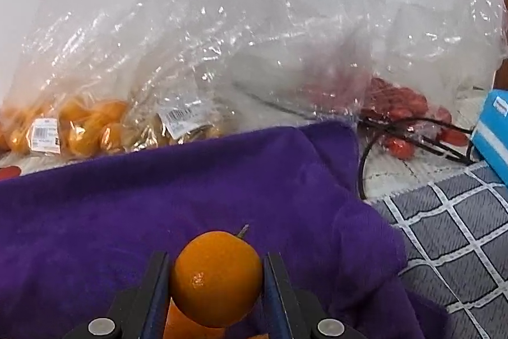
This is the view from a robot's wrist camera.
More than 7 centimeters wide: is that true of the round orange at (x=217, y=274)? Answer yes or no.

No

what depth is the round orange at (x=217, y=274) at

10.3 centimeters

